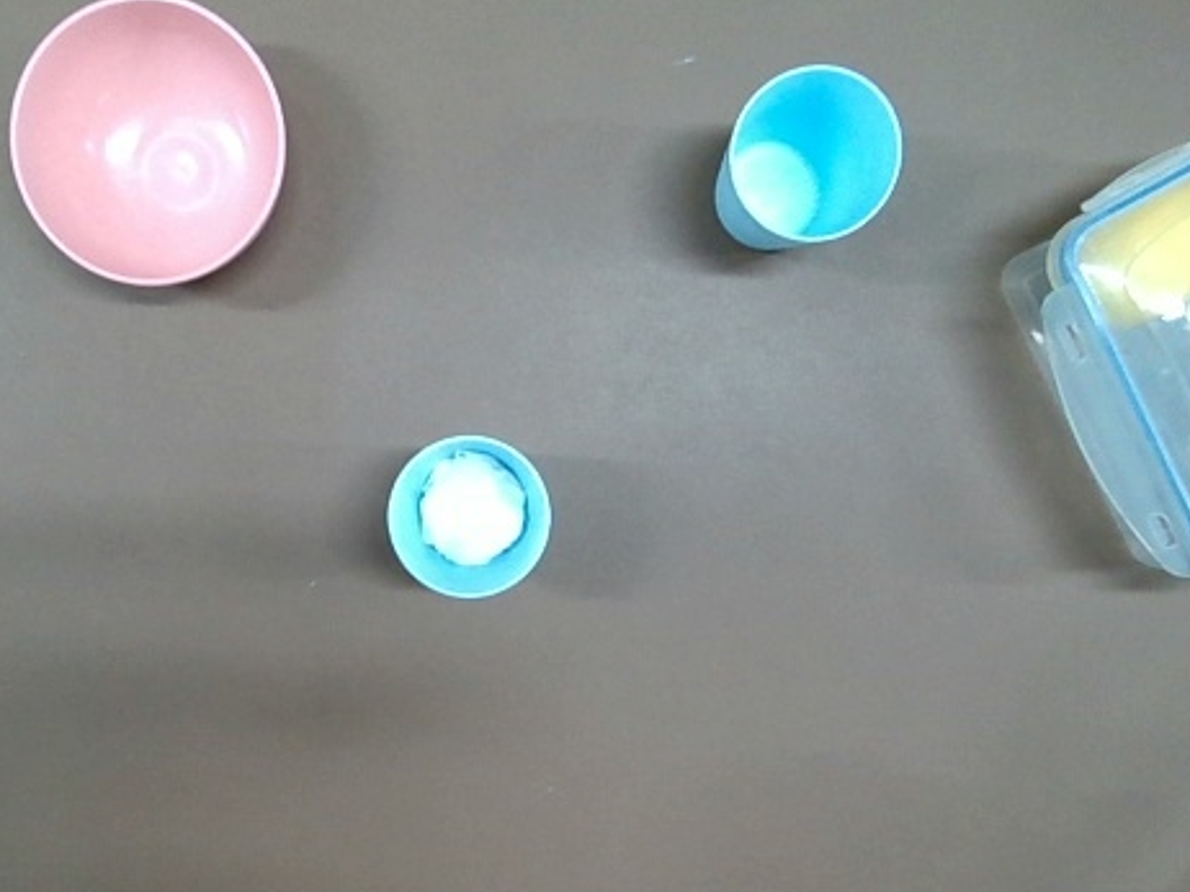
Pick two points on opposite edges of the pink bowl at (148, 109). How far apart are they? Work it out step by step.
Real size: about 13.2 cm
Edges: (11, 139), (284, 139)
Size in pixels = 284 - 11 = 273 px
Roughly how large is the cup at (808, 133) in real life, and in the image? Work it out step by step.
Real size: about 8.6 cm
Edges: (808, 68), (808, 243)
Size in pixels = 243 - 68 = 175 px
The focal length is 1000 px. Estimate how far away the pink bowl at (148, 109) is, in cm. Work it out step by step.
Distance from the camera = focal length * real size / size in pixels = 1000 * 13.2 / 273 = 48.4 cm
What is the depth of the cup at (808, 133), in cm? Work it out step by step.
Distance from the camera = focal length * real size / size in pixels = 1000 * 8.6 / 175 = 49.1 cm
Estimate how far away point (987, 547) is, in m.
0.541
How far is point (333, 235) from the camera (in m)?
0.530
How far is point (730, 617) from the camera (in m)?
0.551
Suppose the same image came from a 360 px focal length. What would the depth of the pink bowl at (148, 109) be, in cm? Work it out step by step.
Distance from the camera = focal length * real size / size in pixels = 360 * 13.2 / 273 = 17.4 cm
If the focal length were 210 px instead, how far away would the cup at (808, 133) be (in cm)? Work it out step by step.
Distance from the camera = focal length * real size / size in pixels = 210 * 8.6 / 175 = 10.3 cm
